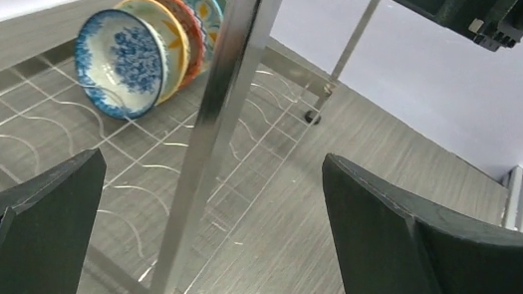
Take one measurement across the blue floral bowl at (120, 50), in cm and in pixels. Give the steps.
True size ≈ 11.6 cm
Edges: (121, 10), (121, 118)
Size in the image = 118 - 10 = 108 px
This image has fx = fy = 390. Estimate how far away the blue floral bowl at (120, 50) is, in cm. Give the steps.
Depth = focal length × true size / size in the image = 390 × 11.6 / 108 = 41.9 cm
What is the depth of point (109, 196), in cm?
40.7
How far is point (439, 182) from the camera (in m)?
0.549
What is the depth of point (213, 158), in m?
0.157
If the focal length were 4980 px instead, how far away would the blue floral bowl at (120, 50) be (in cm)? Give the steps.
Depth = focal length × true size / size in the image = 4980 × 11.6 / 108 = 534.9 cm
